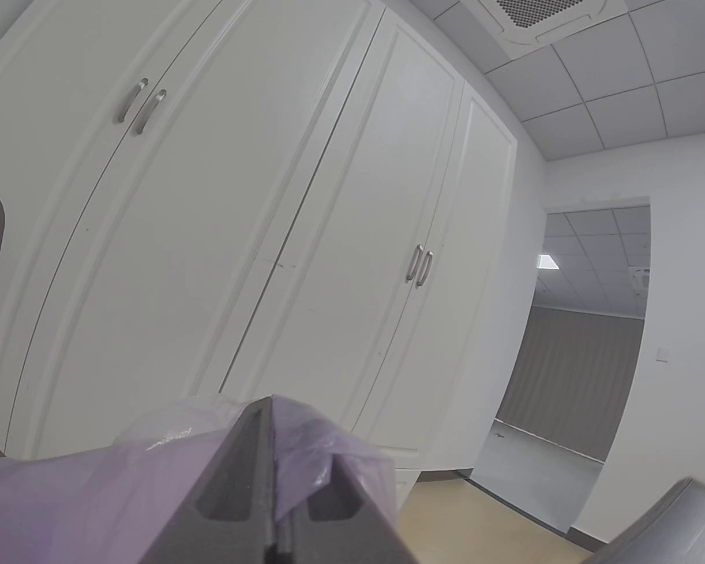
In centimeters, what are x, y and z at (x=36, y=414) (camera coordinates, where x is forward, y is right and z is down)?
(35.5, -60.2, 29.6)

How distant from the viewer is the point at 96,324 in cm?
42.4

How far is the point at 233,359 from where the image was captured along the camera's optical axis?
0.590 m

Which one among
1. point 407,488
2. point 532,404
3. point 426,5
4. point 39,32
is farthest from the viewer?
point 532,404

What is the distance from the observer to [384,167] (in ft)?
2.517

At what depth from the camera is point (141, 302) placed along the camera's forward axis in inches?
18.54

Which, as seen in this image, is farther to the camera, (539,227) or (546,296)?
(546,296)

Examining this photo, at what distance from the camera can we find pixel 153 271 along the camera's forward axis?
479 millimetres

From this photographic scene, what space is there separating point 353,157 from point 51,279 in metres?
0.722

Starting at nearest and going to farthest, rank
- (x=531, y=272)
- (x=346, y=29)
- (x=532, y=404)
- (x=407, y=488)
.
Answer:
1. (x=346, y=29)
2. (x=407, y=488)
3. (x=531, y=272)
4. (x=532, y=404)

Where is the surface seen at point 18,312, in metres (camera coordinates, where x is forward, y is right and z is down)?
(0.330, -0.601, 0.078)

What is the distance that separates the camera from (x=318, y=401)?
2.355ft

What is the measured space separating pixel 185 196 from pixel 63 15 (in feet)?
1.720

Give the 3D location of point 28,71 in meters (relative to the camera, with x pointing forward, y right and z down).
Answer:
(0.266, -0.611, -0.413)

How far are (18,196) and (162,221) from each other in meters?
0.297

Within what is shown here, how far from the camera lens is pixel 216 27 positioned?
481mm

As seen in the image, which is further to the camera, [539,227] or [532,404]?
[532,404]

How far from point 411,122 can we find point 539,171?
94.05 inches

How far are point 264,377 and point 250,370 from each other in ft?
0.127

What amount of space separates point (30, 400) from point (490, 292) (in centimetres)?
134.5

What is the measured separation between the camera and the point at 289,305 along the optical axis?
65.2 centimetres

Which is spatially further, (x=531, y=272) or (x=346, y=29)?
(x=531, y=272)

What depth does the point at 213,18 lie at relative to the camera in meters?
0.472
